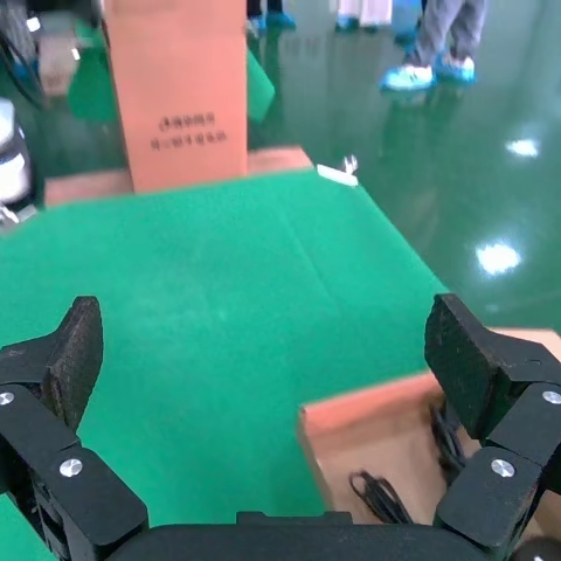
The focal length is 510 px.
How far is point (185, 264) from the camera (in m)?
0.705
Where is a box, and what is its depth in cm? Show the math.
Position in the image: (178, 52)
Endpoints: (116, 96), (246, 87)
Apparent size = √((246 − 116)² + (96 − 87)²) = 130 px
Physical size ≈ 39.6 cm
Depth = focal length × physical size ÷ apparent size = 510 × 39.6 ÷ 130 = 155.4 cm
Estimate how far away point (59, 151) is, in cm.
235.4
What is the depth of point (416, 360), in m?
0.569
